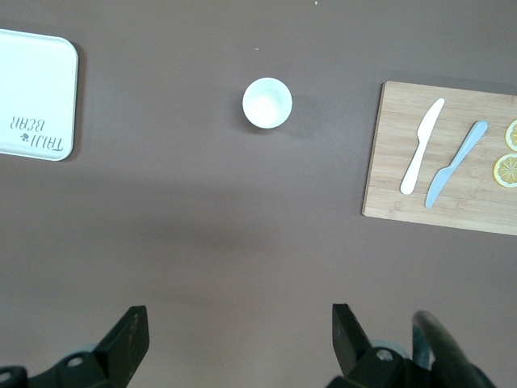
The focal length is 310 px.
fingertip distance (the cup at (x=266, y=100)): 418 mm
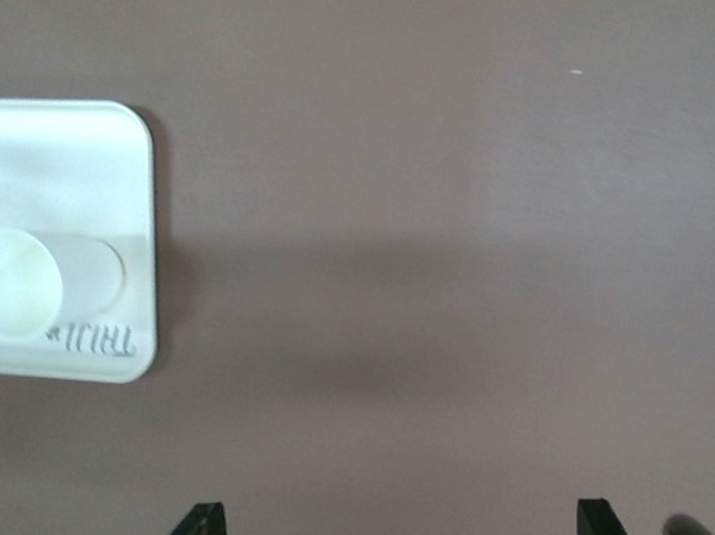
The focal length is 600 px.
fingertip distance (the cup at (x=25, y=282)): 402 mm
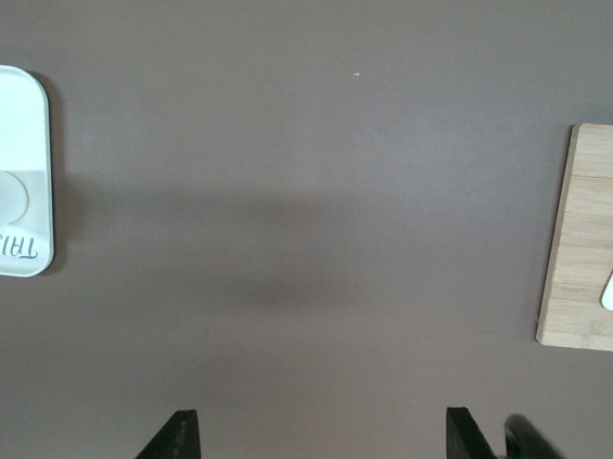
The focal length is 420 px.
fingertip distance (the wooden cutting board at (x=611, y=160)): 416 mm
